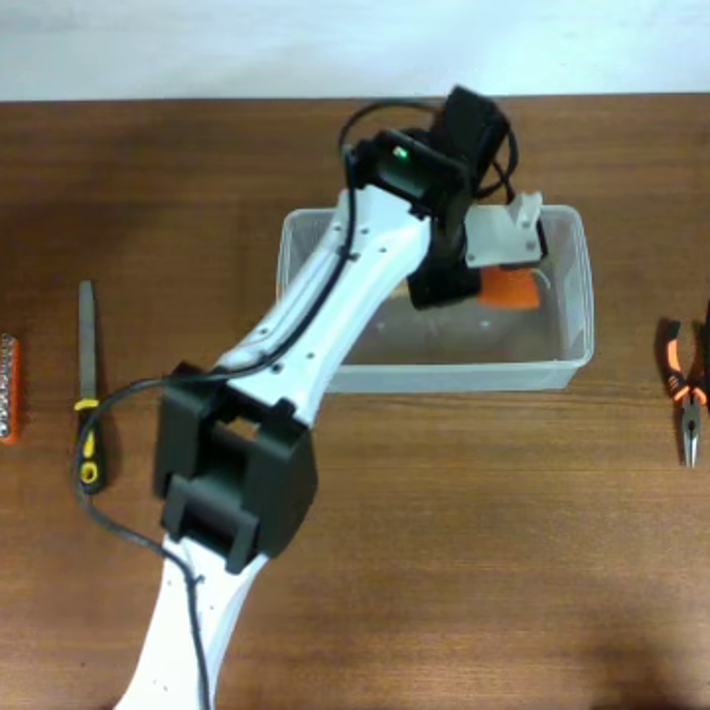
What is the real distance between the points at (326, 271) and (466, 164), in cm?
13.7
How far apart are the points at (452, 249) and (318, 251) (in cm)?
18.7
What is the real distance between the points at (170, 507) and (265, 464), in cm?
9.4
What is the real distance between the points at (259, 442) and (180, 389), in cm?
5.7
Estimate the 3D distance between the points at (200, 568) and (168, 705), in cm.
12.4
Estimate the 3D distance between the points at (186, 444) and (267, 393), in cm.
6.3
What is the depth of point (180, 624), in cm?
61.4
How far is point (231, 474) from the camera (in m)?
0.568
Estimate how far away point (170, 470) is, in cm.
57.3
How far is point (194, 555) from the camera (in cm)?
59.1
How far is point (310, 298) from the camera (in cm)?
56.7
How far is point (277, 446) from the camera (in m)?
0.518
